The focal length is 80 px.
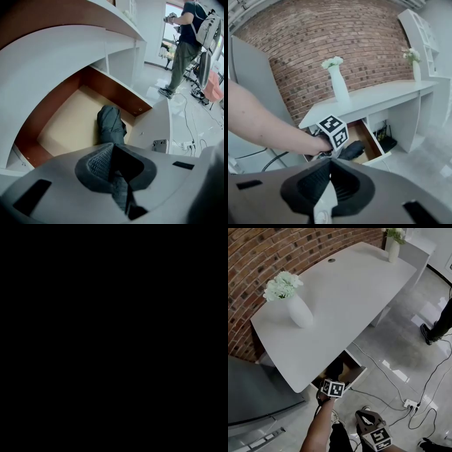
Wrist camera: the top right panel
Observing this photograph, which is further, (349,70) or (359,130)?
(349,70)

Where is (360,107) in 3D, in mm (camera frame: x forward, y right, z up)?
(333, 89, 21)

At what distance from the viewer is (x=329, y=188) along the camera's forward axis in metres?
0.560

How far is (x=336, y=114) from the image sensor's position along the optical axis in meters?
0.332

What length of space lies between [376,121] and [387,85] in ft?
1.483

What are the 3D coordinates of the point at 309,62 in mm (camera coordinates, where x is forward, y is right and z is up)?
(748, -314, 551)

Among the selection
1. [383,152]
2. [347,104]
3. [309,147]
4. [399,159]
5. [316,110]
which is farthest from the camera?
[399,159]

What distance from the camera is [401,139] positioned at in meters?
0.788

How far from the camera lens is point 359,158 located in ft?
1.310

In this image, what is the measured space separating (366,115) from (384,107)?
0.127m

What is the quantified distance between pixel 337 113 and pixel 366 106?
0.129 metres

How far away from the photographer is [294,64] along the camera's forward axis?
0.709m

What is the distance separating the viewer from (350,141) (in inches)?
19.13

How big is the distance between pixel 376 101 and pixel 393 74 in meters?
1.047

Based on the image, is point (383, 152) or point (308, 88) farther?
point (308, 88)

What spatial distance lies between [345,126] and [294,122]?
35.02 inches

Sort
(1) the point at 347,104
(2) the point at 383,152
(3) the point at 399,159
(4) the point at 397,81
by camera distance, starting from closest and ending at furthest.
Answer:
(2) the point at 383,152 → (1) the point at 347,104 → (3) the point at 399,159 → (4) the point at 397,81

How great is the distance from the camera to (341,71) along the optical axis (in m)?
0.852

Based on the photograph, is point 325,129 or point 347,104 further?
point 347,104

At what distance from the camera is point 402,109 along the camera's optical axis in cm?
71.2

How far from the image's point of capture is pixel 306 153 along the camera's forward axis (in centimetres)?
18.7

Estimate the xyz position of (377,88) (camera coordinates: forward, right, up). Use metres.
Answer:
(0.661, 0.336, 0.210)

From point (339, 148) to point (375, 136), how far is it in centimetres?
100.1
